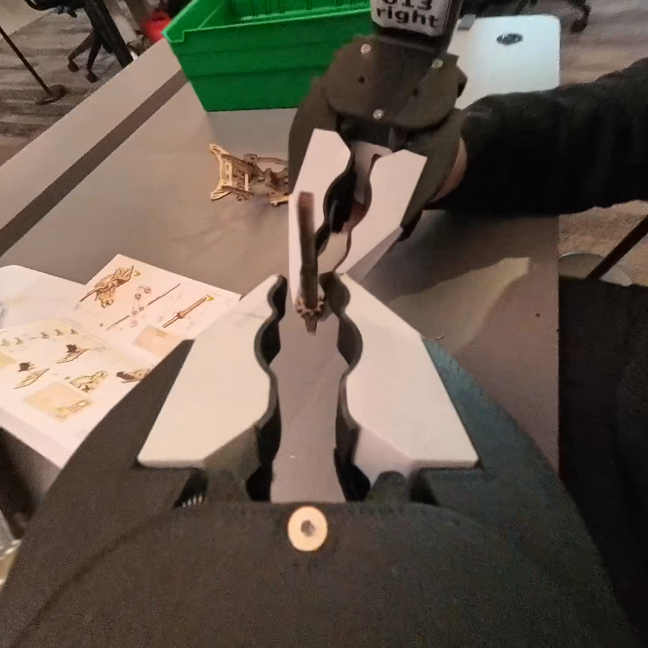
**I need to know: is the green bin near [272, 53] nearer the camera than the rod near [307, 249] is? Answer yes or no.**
no

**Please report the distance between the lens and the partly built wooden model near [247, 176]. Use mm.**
316 millimeters

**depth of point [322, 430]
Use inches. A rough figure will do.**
9 inches

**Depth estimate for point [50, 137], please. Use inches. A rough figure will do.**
19 inches

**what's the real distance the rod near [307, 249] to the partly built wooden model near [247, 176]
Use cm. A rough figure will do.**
23 centimeters

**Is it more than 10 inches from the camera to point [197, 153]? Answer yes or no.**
yes

